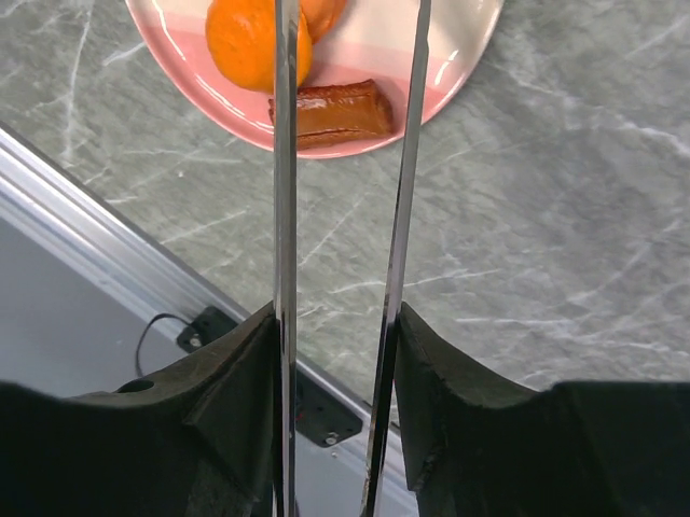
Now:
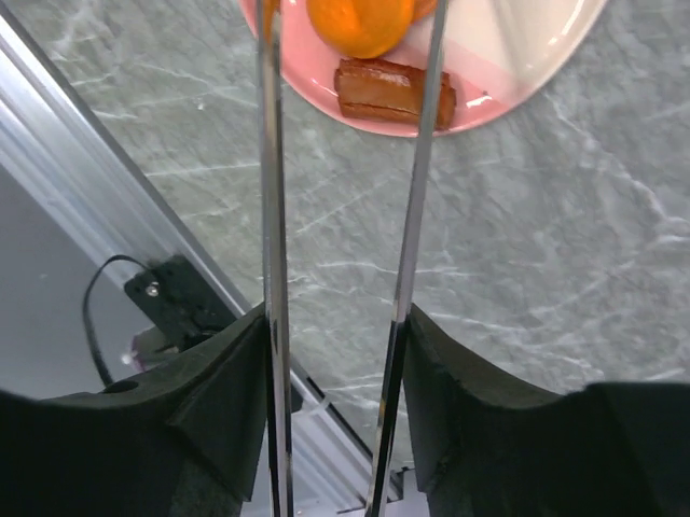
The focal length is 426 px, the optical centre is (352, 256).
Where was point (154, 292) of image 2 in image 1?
[197, 342]
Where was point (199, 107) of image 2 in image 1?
[180, 175]
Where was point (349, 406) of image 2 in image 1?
hidden
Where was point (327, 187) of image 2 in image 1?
[310, 218]
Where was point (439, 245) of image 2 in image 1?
[439, 249]
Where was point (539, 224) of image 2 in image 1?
[542, 204]
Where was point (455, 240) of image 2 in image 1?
[455, 241]
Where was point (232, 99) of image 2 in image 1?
[202, 161]
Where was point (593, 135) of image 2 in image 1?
[569, 92]
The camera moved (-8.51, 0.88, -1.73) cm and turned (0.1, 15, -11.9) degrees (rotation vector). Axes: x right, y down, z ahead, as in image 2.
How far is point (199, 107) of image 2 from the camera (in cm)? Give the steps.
Match in image 1: (180, 175)
Lens distortion: small
Corrected for the turn = (180, 175) rotated by (-0.1, -15, 11.9) degrees = (58, 112)
Disparity in x = 58 - 199 = -141 px
Pixels from centre = 58 - 352 = -294 px
Depth = (focal length * move right - pixels from centre * move ahead) / disparity = (426 * (-8.51) - (-294) * (-1.73)) / (-141) = (-3625.26 - 508.62) / (-141) = -4133.88 / (-141) = 29.3 cm
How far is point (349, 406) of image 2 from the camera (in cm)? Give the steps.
Match in image 1: hidden, so can't triangulate
Estimated depth ~ 43.6 cm
